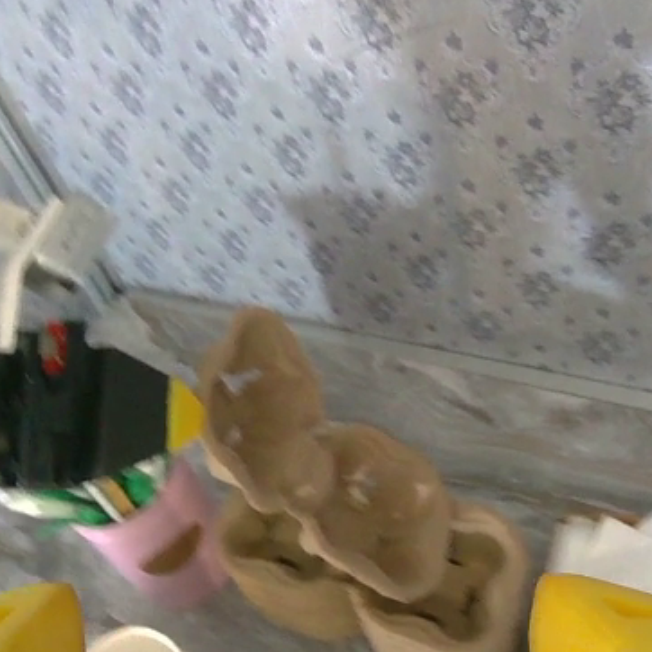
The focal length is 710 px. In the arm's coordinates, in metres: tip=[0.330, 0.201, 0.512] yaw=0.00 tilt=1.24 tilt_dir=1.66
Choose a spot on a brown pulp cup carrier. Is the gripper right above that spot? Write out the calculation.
Brown pulp cup carrier: pixel (298, 436)
Spot straight below the gripper: below the picture
Offset right in the picture ≈ -0.059 m
Offset up in the picture ≈ 0.213 m
Picture right, in the arm's axes = (cos(yaw), sin(yaw)) = (cos(0.00), sin(0.00)) = (1.000, 0.000)
Picture up, in the arm's axes = (-sin(yaw), cos(yaw)) = (0.000, 1.000)
Move = offset right · picture right + offset up · picture up = -0.059 · (1.000, 0.000) + 0.213 · (0.000, 1.000) = (-0.059, 0.213) m
Target = tip + move = (0.330, 0.201) + (-0.059, 0.213) = (0.271, 0.414) m
Length of the move = √((-0.059)² + 0.213²) = 0.221 m
Lined up (within 0.02 m)? 0.221 ≥ 0.02, so no
